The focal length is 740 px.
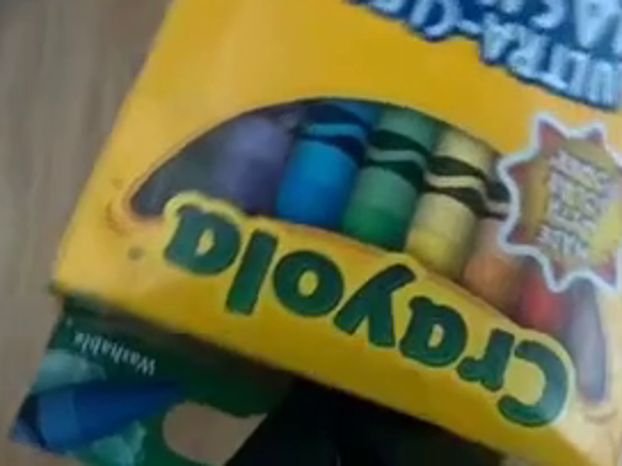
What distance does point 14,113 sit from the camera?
0.136 metres

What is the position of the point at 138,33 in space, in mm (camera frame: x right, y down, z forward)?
(-34, -39, 147)

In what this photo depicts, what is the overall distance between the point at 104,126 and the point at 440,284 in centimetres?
8.5

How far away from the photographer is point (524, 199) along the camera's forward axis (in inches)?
3.30

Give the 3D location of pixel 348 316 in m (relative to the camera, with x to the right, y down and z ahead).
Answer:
(0.004, 0.009, 0.079)

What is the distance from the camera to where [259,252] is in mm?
78

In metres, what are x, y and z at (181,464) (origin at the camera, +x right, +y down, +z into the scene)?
(-0.018, 0.033, 0.101)

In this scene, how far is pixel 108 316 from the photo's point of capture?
81 millimetres

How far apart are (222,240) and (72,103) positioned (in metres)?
0.076

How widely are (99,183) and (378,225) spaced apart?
30mm

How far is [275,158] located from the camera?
80 millimetres

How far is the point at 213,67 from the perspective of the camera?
0.082 metres

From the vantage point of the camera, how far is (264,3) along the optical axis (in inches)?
3.31

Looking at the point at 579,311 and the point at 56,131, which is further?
the point at 56,131

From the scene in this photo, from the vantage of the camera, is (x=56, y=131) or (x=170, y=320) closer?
(x=170, y=320)

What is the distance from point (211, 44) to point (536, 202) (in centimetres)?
4.0

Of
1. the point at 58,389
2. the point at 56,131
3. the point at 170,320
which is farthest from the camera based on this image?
the point at 56,131

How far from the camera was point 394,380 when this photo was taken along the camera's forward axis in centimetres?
7.8

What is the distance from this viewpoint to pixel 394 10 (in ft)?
0.278

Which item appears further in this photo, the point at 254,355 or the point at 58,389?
the point at 58,389

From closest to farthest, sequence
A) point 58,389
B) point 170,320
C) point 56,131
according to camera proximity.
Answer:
point 170,320
point 58,389
point 56,131

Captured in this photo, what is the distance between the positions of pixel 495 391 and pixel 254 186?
34mm
